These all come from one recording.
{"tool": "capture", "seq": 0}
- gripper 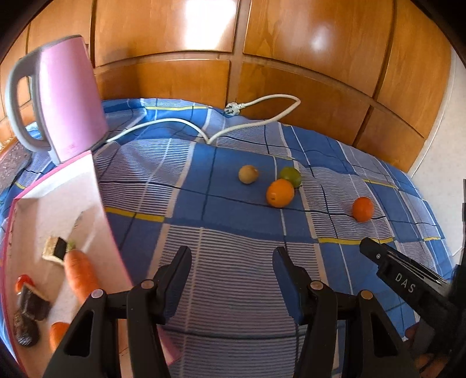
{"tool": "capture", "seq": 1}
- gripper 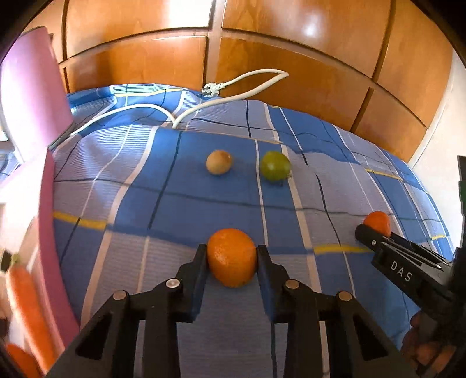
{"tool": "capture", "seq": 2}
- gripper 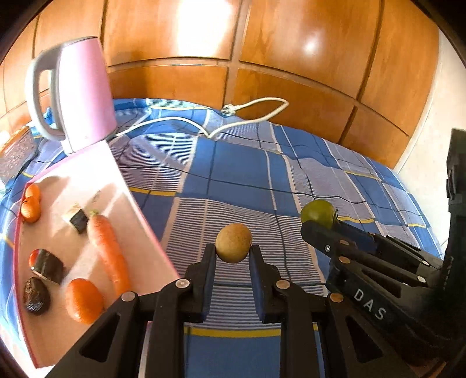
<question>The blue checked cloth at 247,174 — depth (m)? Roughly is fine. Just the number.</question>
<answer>0.29</answer>
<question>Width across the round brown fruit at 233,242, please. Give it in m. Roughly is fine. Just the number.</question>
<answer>0.02</answer>
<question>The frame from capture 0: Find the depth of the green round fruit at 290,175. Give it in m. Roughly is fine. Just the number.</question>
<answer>0.24</answer>
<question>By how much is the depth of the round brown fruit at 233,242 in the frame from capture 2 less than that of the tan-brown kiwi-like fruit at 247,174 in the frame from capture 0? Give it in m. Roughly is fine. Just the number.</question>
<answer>0.12</answer>
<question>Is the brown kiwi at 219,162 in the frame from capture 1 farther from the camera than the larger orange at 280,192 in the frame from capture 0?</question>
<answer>No</answer>
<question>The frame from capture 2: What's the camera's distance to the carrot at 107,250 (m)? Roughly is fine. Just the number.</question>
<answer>0.13</answer>
